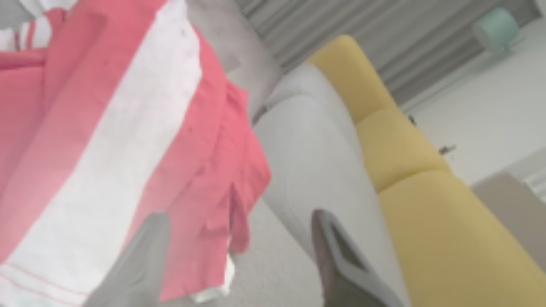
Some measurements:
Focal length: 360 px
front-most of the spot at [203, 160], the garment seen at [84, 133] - The garment seen at [84, 133].
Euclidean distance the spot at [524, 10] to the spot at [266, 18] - 2.26 m.
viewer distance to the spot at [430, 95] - 3.40 m.
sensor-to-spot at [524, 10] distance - 3.41 m.
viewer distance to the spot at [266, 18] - 3.59 m.
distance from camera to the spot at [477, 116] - 2.51 m.
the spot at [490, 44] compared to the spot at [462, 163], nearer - The spot at [462, 163].
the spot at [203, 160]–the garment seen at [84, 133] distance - 0.06 m.
